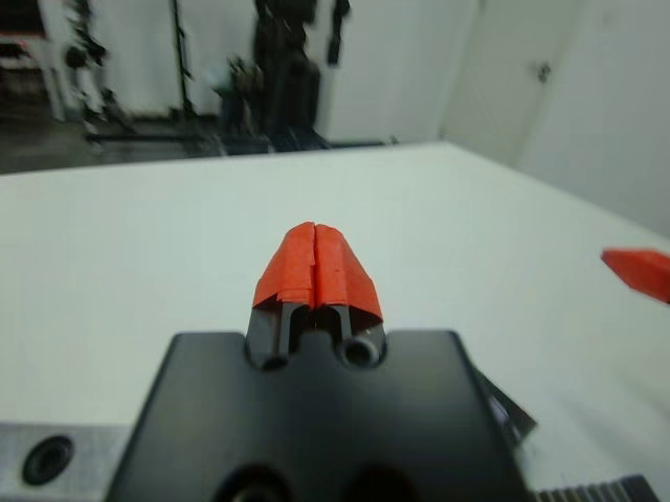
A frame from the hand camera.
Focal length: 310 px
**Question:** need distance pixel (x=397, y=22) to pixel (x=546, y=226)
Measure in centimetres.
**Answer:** 305.3 centimetres

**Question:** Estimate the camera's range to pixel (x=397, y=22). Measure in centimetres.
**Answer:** 280.3 centimetres

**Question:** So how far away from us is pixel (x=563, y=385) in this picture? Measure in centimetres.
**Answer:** 28.4 centimetres

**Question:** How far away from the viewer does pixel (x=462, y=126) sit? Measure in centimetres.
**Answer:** 331.9 centimetres

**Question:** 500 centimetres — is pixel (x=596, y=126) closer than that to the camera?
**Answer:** yes

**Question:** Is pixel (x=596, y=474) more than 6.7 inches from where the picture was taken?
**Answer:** yes

